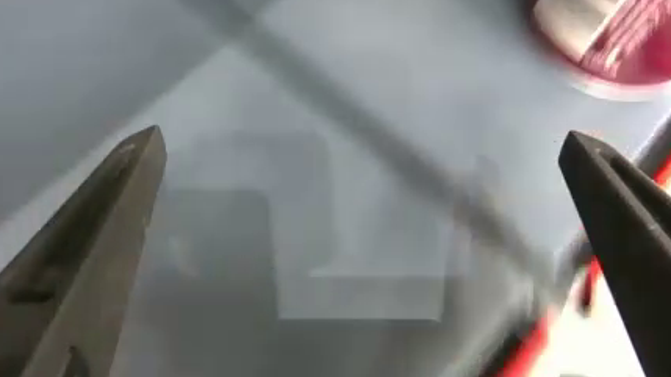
7 centimeters — is the spot at pixel (379, 276) closer than that to the camera? Write 1 for yes and 0 for no.
0
Quick one: depth of the spot at pixel (430, 174)? A rough figure will do. Reply in plain English.
17 centimeters.
Which of the two, the spot at pixel (341, 316) or the spot at pixel (546, 118), is further from the camera? Reply in plain English.
The spot at pixel (546, 118), I'd say.
What's the depth of the spot at pixel (551, 376) in this frame? A rough figure will do. Reply in plain English.
Maybe 15 centimeters.
How distant is the spot at pixel (341, 316) from the spot at pixel (308, 210)? A rough figure will do. Reply in plain English.
Around 3 centimeters.
If you stretched a string from the spot at pixel (551, 376) straight to the spot at pixel (430, 174), how long would it be? A rough figure will do. Reply in plain English.
Somewhere around 7 centimeters.
The spot at pixel (482, 283) from the spot at pixel (546, 118), distance? A rough figure will do. Reply in plain English.
Approximately 6 centimeters.
What distance separates the spot at pixel (308, 210) from the camera? A rough figure will do. Reply in plain English.
The camera is 17 centimeters from the spot at pixel (308, 210).
